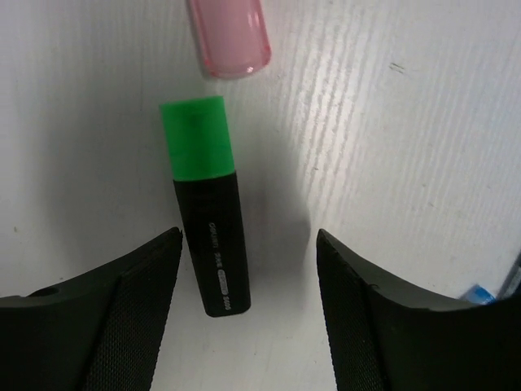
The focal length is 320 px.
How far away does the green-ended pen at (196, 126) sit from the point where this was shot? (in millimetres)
I'd estimate 125 mm.
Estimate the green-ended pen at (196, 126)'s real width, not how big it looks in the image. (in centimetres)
Somewhere near 2.6 cm.
